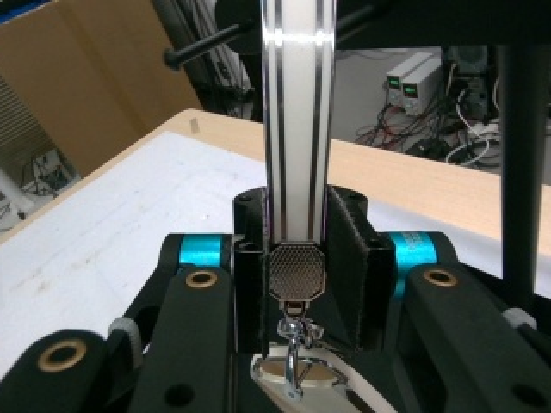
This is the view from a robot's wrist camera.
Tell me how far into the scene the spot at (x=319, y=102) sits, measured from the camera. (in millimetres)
Somewhere near 82 millimetres.
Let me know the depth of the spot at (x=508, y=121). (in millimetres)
115 millimetres or so.
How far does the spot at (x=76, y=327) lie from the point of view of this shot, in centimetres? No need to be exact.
It's about 32 centimetres away.
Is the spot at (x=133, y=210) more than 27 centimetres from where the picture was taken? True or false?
True
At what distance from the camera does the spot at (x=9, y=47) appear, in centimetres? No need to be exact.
Somewhere near 144 centimetres.
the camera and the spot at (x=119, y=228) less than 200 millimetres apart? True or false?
False
